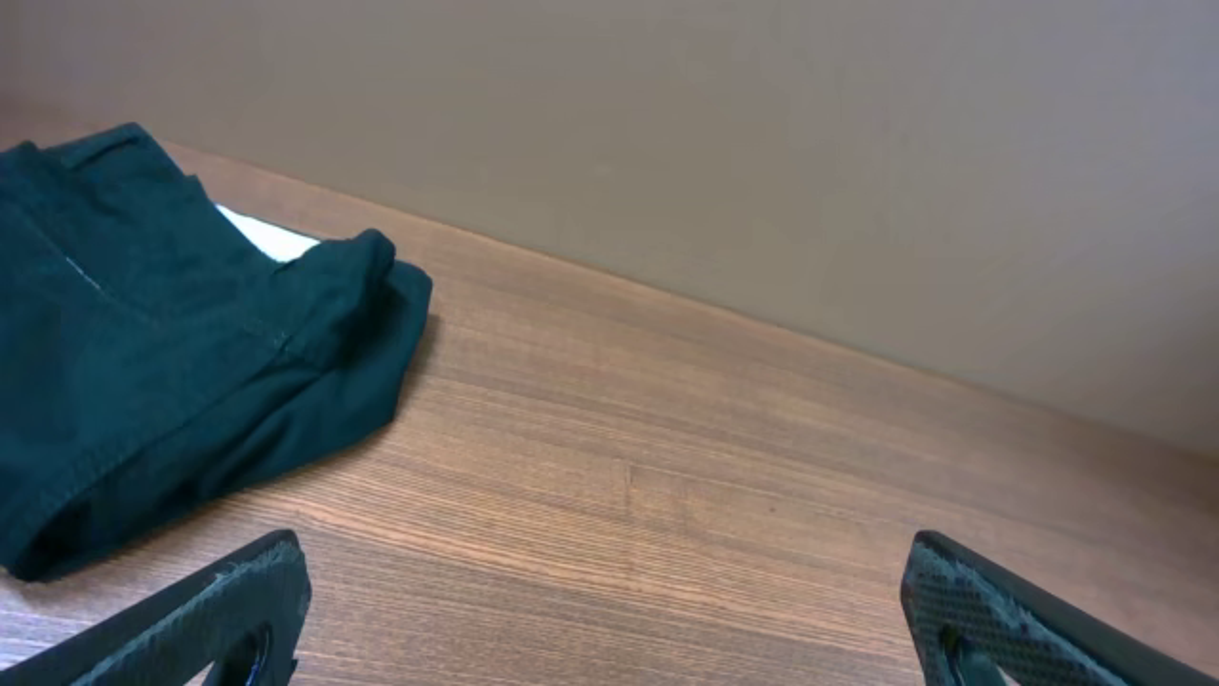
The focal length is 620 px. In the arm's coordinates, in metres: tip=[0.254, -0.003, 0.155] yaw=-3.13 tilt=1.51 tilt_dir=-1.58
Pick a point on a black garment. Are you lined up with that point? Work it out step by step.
Black garment: at (204, 361)
Spot straight below the gripper: below the image
Gap right in the image ~ -0.156 m
Gap up in the image ~ 0.180 m
Image right, in the arm's axes = (cos(yaw), sin(yaw)) = (cos(-3.13), sin(-3.13)) = (-1.000, -0.012)
Image up, in the arm's axes = (-sin(yaw), cos(yaw)) = (0.012, -1.000)
Move = gap right * image right + gap up * image up = -0.156 * (-1.000, -0.012) + 0.180 * (0.012, -1.000) = (0.158, -0.178) m
New position = tip + move = (0.254, -0.003) + (0.158, -0.178) = (0.412, -0.181) m
Length of the move = sqrt(0.158**2 + (-0.178)**2) = 0.238 m
Lined up (within 0.02 m)? 0.238 >= 0.02, so no
